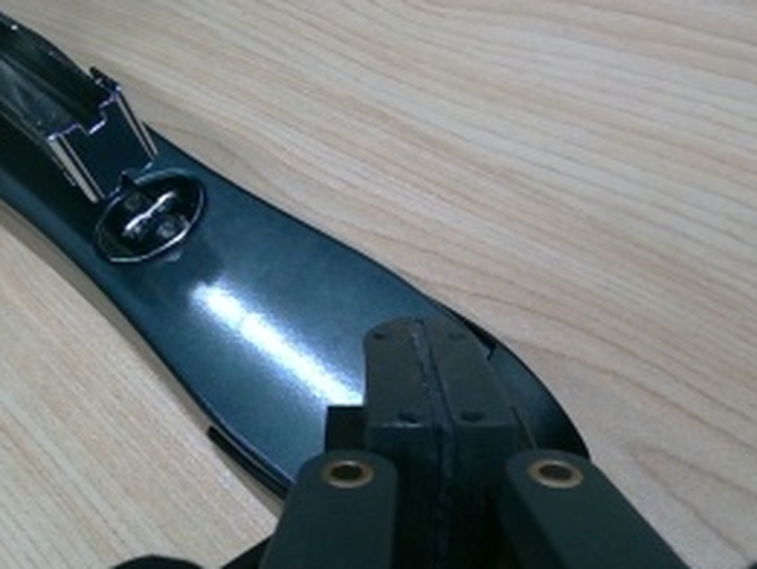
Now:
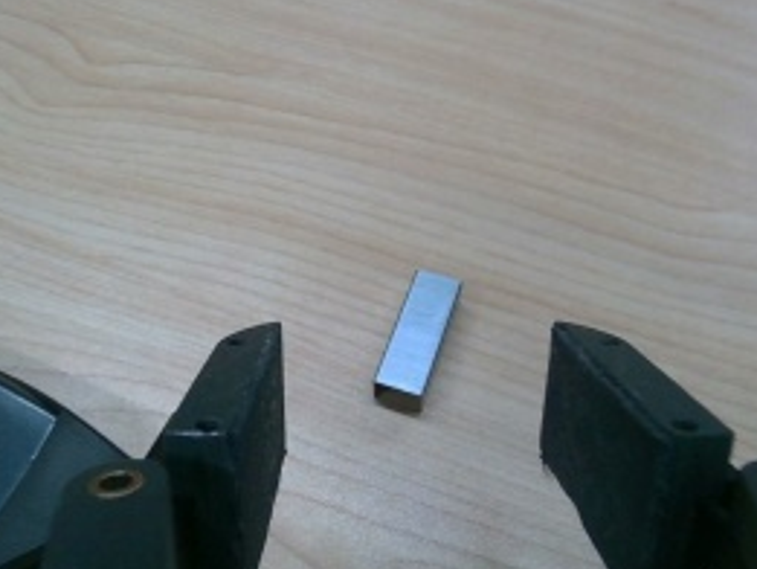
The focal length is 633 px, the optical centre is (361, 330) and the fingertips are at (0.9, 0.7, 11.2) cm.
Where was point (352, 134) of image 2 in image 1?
out of view
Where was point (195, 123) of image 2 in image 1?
[613, 40]
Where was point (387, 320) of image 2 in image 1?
out of view
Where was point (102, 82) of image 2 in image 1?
out of view
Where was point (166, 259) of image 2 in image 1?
[581, 185]
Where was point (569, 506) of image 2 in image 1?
out of view
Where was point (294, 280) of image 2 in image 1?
[751, 235]
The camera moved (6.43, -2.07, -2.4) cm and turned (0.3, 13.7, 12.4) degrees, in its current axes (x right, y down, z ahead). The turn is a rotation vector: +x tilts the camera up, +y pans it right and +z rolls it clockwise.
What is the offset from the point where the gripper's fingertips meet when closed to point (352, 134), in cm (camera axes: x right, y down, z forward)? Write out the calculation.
In image 1: out of view, so can't triangulate
Depth by eye ≈ 20.7 cm
Right of the camera = (x − centre x) × depth ÷ focal length = (352 − 361) × 20.7 ÷ 633 = -0.3 cm
Down from the camera = (y − centre y) × depth ÷ focal length = (134 − 330) × 20.7 ÷ 633 = -6.4 cm
From the fingertips = (right, down, depth) − fingertips = (-0.3, -6.4, 20.7) − (0.9, 0.7, 11.2) = (-1.2, -7.1, 9.5) cm
Is that point where the fingertips would close? no
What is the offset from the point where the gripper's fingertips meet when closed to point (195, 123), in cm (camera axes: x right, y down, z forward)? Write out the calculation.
In image 1: (613, 40)
Lens distortion: small
Without the rotation = (613, 40) rotated by (-0.3, -13.7, -12.4) degrees = (388, 30)
Parallax in x = 388 − 195 = 193 px
Pixels from centre = 388 − 361 = 27 px
Depth = (focal length × move right − pixels from centre × move ahead) ÷ parallax = (633 × 6.43 − 27 × (-2.4)) ÷ 193 = (4070.19 − (-64.8)) ÷ 193 = 4134.99 ÷ 193 = 21.4 cm
Right of the camera = (x − centre x) × depth ÷ focal length = (195 − 361) × 21.4 ÷ 633 = -5.6 cm
Down from the camera = (y − centre y) × depth ÷ focal length = (123 − 330) × 21.4 ÷ 633 = -7.0 cm
From the fingertips = (right, down, depth) − fingertips = (-5.6, -7.0, 21.4) − (0.9, 0.7, 11.2) = (-6.5, -7.7, 10.2) cm
Is that point where the fingertips would close? no
